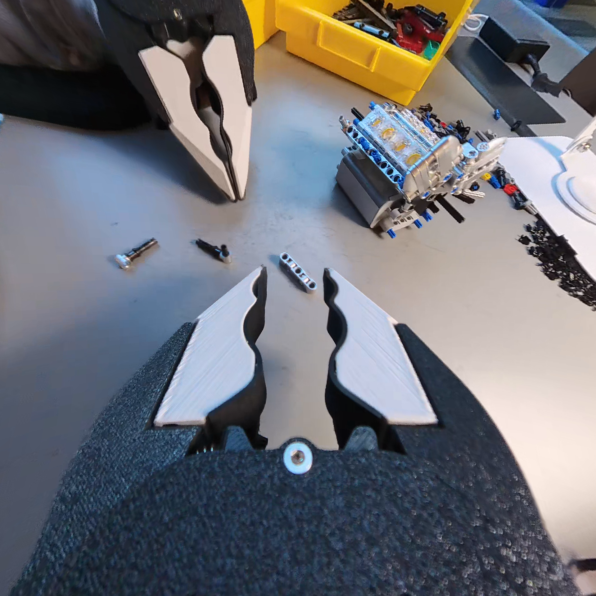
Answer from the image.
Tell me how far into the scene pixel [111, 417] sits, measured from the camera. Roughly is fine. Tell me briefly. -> 0.06 metres.
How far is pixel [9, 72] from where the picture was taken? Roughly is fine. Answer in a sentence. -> Its depth is about 0.23 metres.
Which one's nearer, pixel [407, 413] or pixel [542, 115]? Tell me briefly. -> pixel [407, 413]
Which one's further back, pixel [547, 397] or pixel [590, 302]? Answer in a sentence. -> Pixel [590, 302] is the farther one.
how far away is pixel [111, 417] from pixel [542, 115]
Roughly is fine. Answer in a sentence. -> They're about 0.59 metres apart.
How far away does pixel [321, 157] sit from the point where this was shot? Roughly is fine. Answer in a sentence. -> The camera is 0.27 metres from pixel [321, 157].
